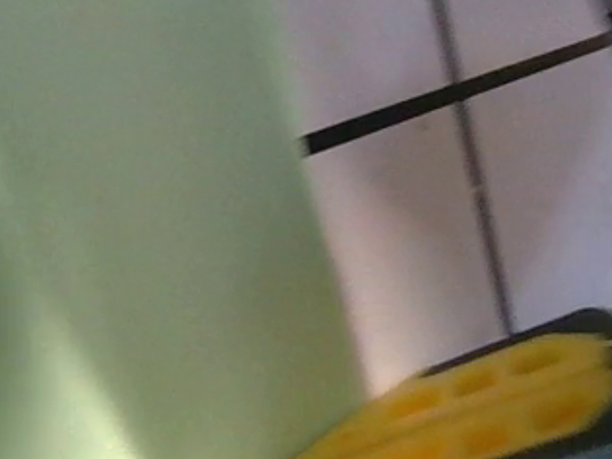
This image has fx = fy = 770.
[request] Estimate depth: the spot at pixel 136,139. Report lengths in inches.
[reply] Depth: 4.8 in.
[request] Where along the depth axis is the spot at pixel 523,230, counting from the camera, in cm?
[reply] About 18.6 cm from the camera.
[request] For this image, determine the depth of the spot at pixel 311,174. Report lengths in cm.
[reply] 14.4 cm.
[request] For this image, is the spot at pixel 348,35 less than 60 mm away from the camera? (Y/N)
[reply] N.
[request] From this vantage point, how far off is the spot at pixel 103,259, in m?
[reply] I'd estimate 0.118 m.
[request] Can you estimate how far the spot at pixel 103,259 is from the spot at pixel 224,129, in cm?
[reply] Just about 3.1 cm.
